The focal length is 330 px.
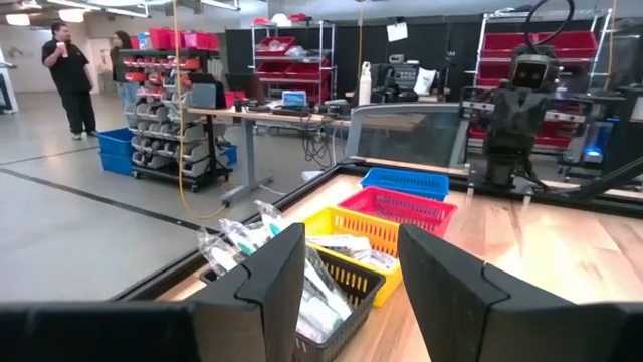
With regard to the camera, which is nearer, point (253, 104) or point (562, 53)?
point (253, 104)

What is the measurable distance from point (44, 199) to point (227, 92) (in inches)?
72.30

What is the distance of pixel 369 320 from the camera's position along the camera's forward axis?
13.42 inches

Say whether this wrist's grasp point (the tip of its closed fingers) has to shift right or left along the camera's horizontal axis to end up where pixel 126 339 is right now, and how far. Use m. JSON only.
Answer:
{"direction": "left", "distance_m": 0.032}

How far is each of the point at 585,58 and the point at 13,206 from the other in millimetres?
5653

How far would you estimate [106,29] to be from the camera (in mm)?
4904

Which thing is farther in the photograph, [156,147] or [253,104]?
[156,147]

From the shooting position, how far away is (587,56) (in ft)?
11.523

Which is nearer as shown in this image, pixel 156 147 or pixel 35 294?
pixel 35 294

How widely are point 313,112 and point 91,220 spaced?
1853mm

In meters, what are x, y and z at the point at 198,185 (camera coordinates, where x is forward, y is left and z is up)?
(3.083, 1.194, -0.016)

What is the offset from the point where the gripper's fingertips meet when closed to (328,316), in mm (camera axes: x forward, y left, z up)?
(186, 7, -101)

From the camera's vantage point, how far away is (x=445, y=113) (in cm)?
108.2

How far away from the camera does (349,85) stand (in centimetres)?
512.6

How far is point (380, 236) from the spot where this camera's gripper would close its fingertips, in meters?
0.344

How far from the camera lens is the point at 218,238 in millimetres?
360

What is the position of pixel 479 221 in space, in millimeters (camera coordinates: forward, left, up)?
(573, -275, -67)

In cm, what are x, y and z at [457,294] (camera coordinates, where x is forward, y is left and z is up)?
(6.8, -2.8, -2.3)

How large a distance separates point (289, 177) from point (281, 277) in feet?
10.928

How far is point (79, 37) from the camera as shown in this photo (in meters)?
4.881

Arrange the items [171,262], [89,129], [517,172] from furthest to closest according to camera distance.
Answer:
1. [89,129]
2. [517,172]
3. [171,262]

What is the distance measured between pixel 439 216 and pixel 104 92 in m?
6.057

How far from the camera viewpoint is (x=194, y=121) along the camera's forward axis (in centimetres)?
296.1

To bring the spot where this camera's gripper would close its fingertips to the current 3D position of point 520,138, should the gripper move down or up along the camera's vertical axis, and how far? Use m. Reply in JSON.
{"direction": "up", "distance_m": 0.108}

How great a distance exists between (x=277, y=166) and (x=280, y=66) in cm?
227.2

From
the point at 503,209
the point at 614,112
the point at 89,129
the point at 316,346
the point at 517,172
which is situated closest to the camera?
the point at 316,346

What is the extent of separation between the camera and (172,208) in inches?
104.60
